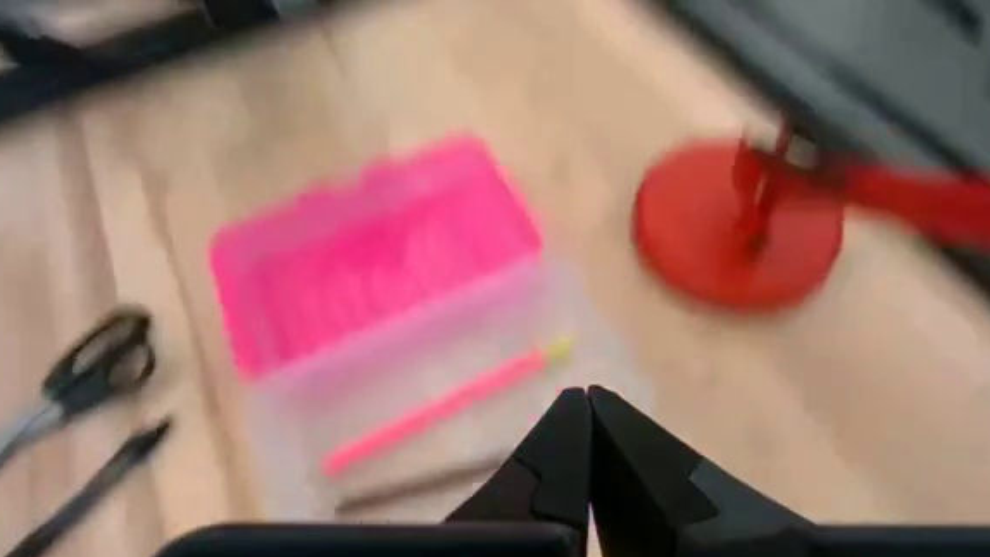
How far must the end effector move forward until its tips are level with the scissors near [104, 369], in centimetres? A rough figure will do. ~25 centimetres.
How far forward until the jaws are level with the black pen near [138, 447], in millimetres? ~210 millimetres.
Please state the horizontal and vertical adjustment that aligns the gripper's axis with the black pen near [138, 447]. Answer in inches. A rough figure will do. Left by 10 inches / down by 6 inches.
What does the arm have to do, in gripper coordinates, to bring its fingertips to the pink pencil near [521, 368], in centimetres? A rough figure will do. Left by 2 centimetres / down by 11 centimetres / forward by 24 centimetres.
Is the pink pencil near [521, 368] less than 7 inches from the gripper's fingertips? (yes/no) No.
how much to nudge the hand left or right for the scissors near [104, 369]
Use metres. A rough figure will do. Left by 0.31 metres.
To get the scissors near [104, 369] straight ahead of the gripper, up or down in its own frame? Down.
